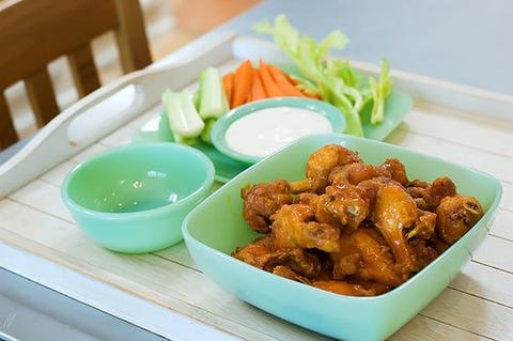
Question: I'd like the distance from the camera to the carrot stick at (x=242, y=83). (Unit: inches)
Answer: 47.7 inches

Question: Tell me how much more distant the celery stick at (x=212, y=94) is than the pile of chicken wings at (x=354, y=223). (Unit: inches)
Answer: 10.6 inches

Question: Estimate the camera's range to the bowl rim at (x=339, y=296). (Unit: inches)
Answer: 35.0 inches

